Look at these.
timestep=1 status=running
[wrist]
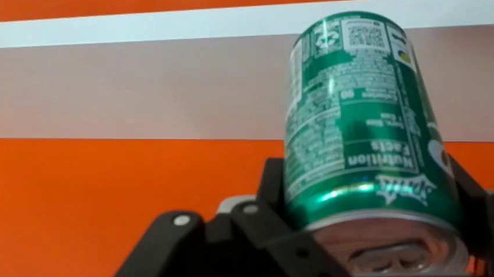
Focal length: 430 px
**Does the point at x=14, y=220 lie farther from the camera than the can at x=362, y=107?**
Yes.

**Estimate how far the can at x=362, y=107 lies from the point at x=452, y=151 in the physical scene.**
0.350 meters.

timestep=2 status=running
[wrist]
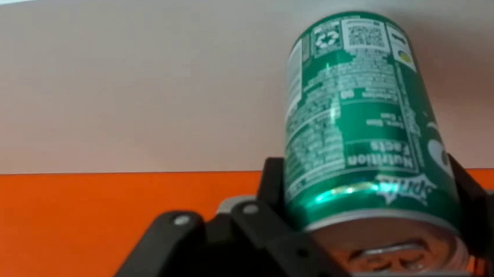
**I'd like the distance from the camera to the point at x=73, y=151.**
0.370 meters.

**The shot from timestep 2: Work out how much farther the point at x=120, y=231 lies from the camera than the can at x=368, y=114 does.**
0.240 meters.

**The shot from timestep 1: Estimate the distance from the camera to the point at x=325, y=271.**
0.089 meters.

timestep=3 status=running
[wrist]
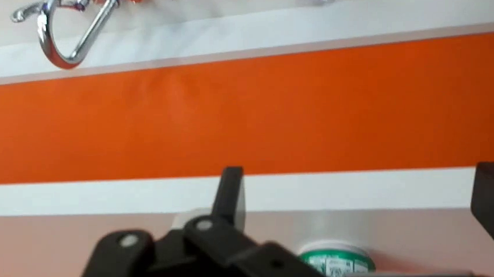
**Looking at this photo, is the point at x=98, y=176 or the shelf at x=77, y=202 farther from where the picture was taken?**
The point at x=98, y=176.

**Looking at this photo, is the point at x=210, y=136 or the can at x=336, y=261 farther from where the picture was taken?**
The point at x=210, y=136.

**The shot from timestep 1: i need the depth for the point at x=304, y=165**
0.130 meters.

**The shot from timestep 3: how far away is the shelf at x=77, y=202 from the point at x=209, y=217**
0.214 meters.

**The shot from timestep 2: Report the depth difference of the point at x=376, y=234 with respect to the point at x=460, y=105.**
-0.122 meters.

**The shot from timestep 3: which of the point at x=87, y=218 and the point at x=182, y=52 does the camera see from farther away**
The point at x=182, y=52.

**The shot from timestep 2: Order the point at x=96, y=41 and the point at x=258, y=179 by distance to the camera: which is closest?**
The point at x=96, y=41.

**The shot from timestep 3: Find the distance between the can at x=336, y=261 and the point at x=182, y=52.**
0.550 meters.

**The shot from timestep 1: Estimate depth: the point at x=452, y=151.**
0.432 meters.

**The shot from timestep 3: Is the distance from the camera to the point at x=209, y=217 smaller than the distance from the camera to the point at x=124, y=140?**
Yes.

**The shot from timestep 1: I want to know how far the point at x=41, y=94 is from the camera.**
0.441 meters.

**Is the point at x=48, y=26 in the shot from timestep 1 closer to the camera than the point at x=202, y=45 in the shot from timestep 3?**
Yes.

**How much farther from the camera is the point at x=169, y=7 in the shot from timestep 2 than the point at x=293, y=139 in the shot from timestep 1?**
0.056 meters.

